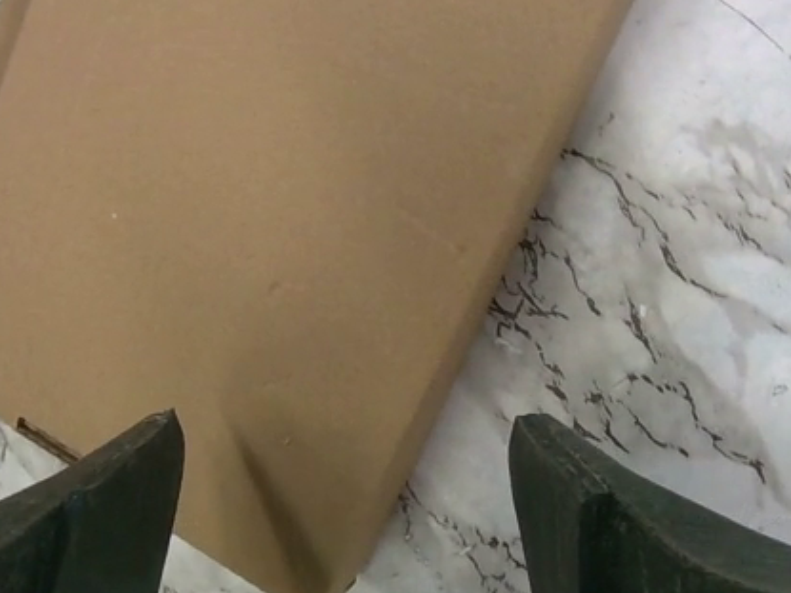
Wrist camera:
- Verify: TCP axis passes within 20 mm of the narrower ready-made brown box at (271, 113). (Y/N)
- N
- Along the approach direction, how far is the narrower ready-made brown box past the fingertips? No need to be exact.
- about 60 mm
